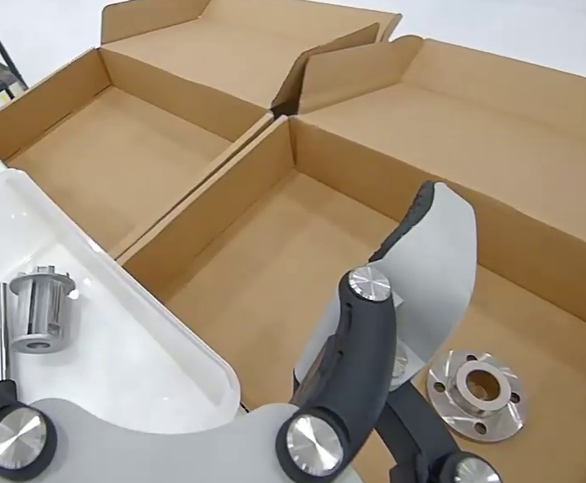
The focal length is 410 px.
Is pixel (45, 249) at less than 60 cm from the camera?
yep
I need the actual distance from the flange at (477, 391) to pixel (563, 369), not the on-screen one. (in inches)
~2.4 in
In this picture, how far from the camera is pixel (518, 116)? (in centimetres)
~45.9 cm
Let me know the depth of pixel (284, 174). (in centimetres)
~42.2 cm
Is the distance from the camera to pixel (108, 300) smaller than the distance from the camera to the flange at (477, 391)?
nope
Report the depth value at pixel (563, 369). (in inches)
~12.6 in
